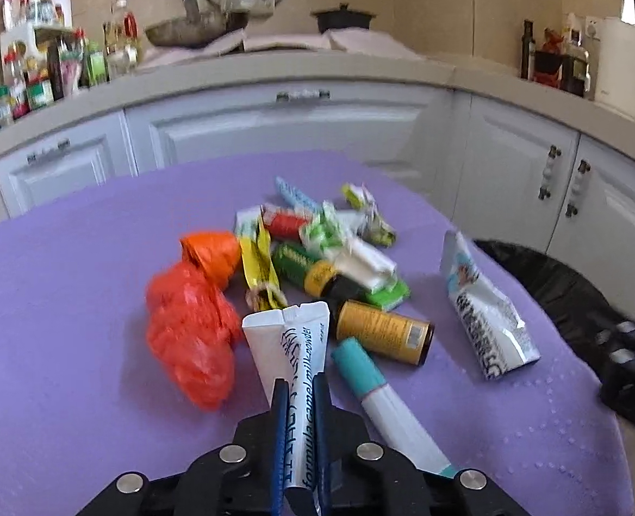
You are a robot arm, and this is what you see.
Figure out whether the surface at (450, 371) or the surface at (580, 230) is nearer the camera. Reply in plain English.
Going with the surface at (450, 371).
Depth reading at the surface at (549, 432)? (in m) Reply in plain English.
Its depth is about 0.128m.
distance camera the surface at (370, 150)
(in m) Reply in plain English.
Maybe 0.820m.
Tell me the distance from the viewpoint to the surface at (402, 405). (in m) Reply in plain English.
The camera is 0.142m from the surface at (402, 405).
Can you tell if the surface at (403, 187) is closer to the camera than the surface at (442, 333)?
No
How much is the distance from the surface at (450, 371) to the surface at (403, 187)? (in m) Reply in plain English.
0.272m
